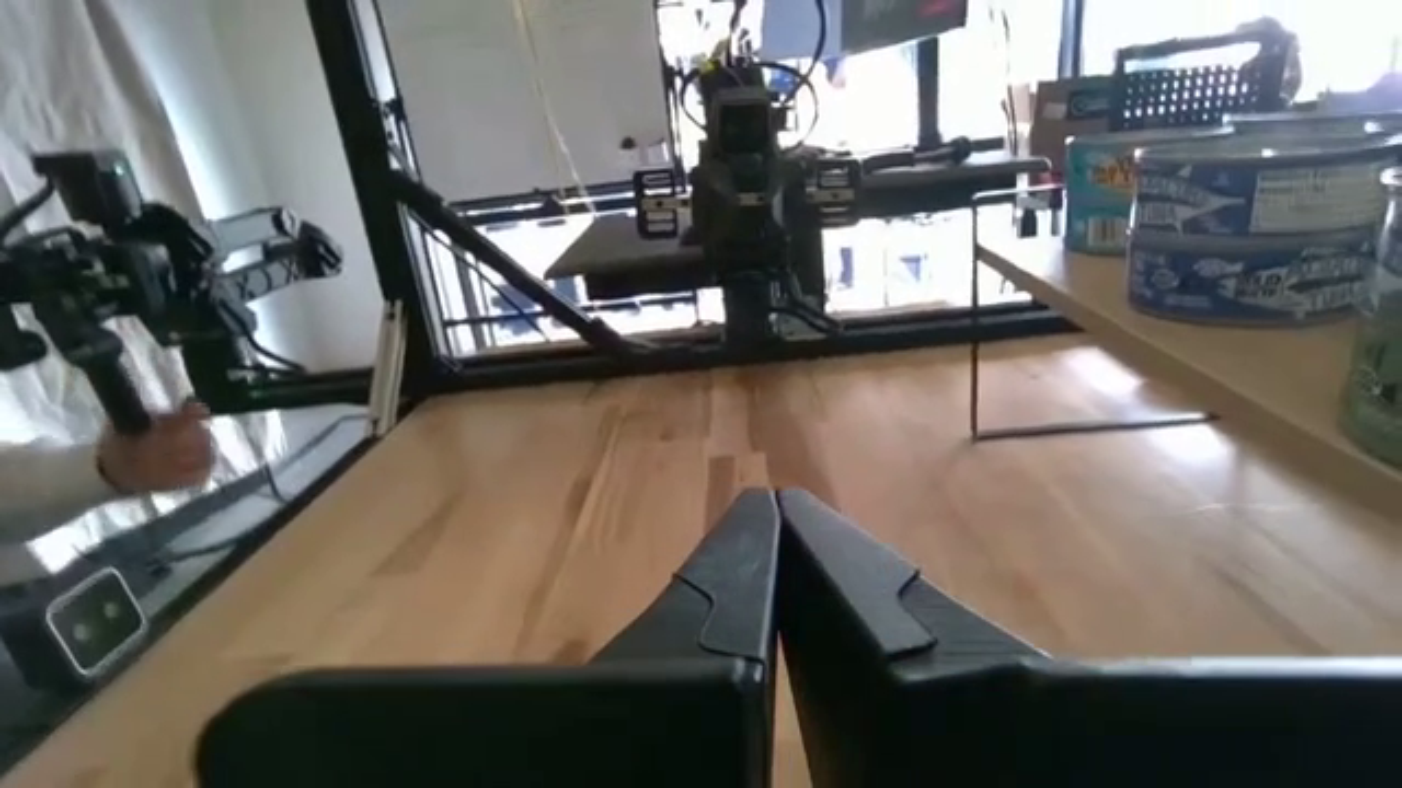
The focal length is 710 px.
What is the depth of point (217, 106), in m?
2.625
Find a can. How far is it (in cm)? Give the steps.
Pixel: (1286, 281)
Endpoints: (1251, 239), (1251, 325)
Apparent size = 325 - 239 = 86 px
Physical size ≈ 3.3 cm
Depth = focal length × physical size / apparent size = 710 × 3.3 / 86 = 27.2 cm
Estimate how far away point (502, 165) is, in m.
3.415
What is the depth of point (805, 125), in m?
0.631
